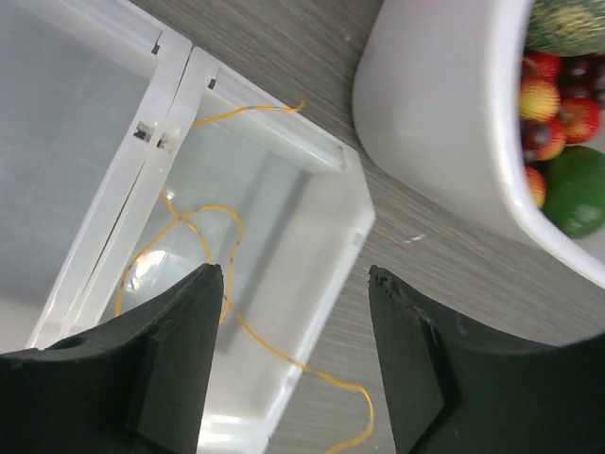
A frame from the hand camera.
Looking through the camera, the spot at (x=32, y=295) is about 20.8cm away.
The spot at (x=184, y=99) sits 16.0cm from the camera.
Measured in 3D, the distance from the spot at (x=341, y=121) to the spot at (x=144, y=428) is 24.2cm.
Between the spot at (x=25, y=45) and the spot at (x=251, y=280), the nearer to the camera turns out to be the spot at (x=25, y=45).
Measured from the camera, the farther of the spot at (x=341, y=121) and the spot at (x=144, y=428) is the spot at (x=341, y=121).
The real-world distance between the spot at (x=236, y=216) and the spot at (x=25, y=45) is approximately 14.3cm.
